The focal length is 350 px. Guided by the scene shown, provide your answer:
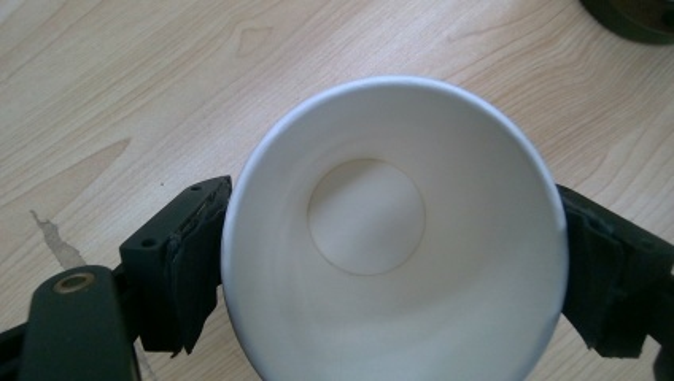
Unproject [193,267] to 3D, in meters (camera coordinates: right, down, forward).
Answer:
(-0.030, 0.016, 0.072)

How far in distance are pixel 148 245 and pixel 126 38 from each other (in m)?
0.139

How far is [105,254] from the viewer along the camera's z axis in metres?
0.156

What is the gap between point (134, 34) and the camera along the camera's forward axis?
0.160 m

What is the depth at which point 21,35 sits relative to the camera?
0.512 ft

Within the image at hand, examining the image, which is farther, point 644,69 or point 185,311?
point 644,69

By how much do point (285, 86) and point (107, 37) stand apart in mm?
85

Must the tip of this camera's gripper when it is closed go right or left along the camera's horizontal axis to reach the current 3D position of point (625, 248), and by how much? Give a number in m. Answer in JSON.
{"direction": "right", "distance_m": 0.045}

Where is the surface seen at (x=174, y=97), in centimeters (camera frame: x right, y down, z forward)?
(-7.6, -4.4, 16.0)

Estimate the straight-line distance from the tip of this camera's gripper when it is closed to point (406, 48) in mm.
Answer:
96

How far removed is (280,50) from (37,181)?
12.6 cm

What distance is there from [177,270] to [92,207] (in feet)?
0.398

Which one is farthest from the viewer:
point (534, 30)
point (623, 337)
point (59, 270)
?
point (534, 30)

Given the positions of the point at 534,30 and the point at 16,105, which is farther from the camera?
the point at 534,30

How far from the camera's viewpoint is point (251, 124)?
16.3 cm

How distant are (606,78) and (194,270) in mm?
214

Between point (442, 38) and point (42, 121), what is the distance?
0.632ft

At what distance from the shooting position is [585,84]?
177 mm

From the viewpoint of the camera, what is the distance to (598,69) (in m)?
0.178

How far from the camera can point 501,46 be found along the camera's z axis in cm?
17.4

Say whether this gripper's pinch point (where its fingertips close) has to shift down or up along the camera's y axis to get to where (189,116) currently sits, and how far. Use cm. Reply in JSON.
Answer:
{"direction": "up", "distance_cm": 3.7}

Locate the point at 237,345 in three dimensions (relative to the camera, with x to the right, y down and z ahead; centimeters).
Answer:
(-4.6, 7.2, 16.0)

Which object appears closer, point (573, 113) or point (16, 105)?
point (16, 105)

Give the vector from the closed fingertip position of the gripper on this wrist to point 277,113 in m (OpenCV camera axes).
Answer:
(-0.038, -0.039, 0.052)

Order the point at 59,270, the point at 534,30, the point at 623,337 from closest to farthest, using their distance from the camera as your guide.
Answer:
1. the point at 623,337
2. the point at 59,270
3. the point at 534,30

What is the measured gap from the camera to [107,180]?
0.516 feet

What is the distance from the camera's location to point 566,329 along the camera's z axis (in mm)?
173
